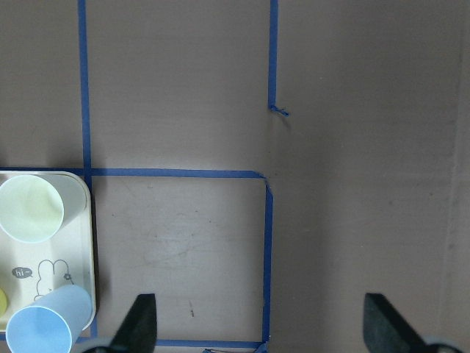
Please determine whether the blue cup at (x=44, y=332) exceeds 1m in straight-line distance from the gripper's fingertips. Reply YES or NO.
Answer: NO
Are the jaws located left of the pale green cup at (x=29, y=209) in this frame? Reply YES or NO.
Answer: NO
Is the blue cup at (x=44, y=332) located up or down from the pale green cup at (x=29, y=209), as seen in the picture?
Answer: down
